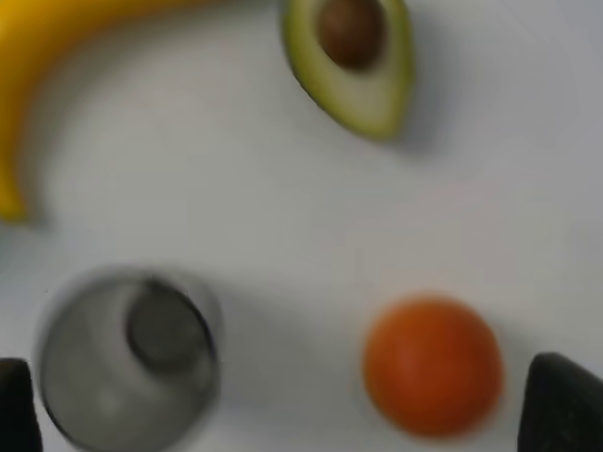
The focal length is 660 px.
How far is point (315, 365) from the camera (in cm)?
36.9
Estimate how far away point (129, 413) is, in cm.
28.2
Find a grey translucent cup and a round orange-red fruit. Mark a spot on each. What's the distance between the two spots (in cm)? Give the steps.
Grey translucent cup: pixel (130, 362), depth ≈ 29.9 cm
Round orange-red fruit: pixel (433, 362), depth ≈ 31.4 cm
Offset across the image ≈ 14.0 cm
Depth offset = 31.4 - 29.9 = 1.5 cm
Straight-line distance = √(offset across the image² + depth offset²) = √(14.0² + 1.5²) = 14.1 cm
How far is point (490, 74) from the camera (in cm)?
37.7
